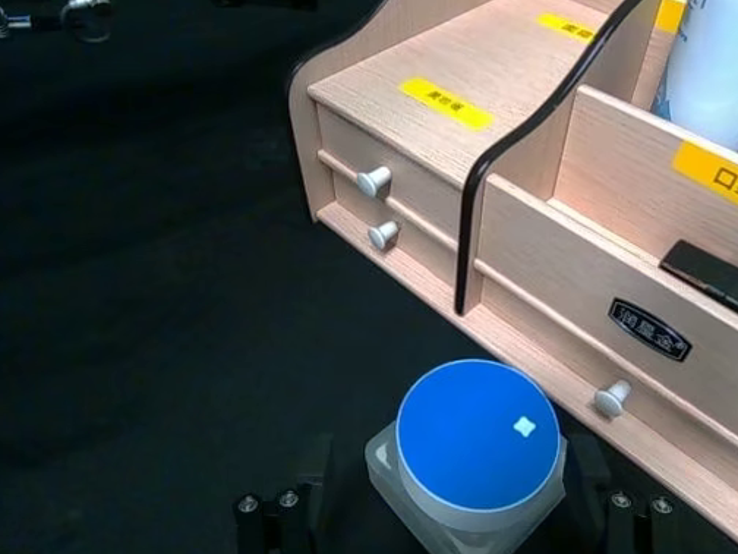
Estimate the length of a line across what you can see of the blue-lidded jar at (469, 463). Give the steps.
Real size ≈ 6.8 cm
Endpoints: (406, 527), (540, 392)
Size in the image = √((540 - 406)² + (527 - 392)²) = 190 px
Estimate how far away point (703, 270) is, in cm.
22.3
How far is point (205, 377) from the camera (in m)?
0.263
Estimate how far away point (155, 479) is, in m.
0.233
